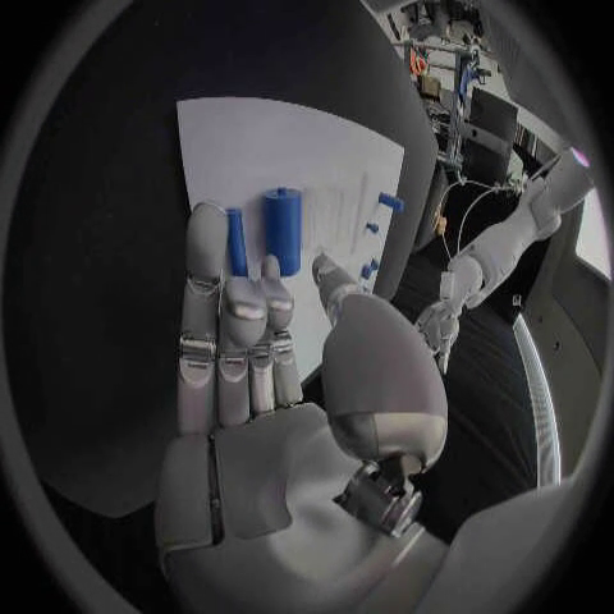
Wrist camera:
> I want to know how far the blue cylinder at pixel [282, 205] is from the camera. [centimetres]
12.0 centimetres
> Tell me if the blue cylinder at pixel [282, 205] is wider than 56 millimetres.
no
